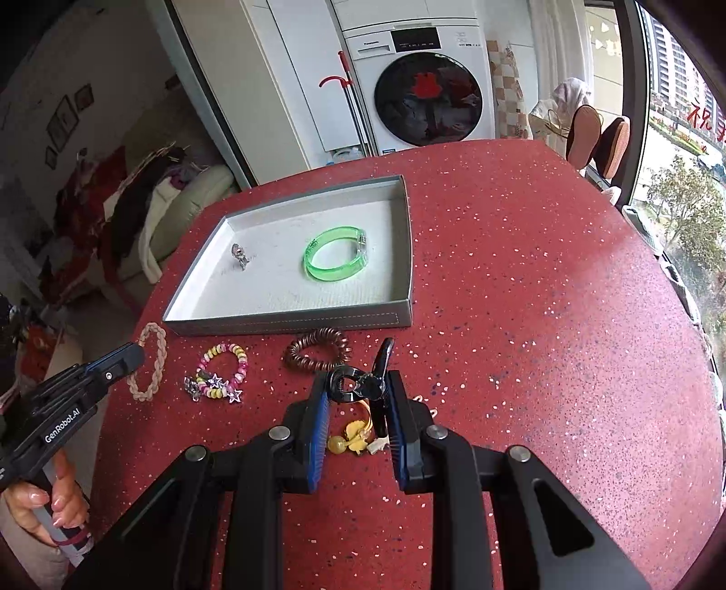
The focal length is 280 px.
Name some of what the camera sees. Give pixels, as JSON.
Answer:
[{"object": "small black clip", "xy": [383, 356]}, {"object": "pink-and-yellow beaded bracelet", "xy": [222, 372]}, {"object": "brown coil hair tie", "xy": [317, 349]}]

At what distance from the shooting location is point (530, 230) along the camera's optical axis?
26.6 centimetres

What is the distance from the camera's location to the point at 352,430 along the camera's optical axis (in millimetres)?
189

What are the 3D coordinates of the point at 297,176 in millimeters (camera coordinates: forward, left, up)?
(504, 116, 268)

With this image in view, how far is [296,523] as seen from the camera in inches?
6.23

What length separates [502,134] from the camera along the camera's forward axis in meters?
1.06

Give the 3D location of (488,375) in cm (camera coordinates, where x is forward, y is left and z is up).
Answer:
(19.2, -10.1, -4.9)

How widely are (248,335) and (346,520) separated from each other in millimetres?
204

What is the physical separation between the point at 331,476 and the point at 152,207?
1.25 m

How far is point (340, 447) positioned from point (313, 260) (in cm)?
21.1

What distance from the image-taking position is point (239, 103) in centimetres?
79.7

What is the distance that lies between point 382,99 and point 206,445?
1.35m

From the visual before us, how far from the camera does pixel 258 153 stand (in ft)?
3.26

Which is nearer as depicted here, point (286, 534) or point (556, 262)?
point (286, 534)

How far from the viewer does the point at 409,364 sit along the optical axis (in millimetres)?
216

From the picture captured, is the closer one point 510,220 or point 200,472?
point 200,472

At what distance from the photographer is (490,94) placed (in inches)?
34.45
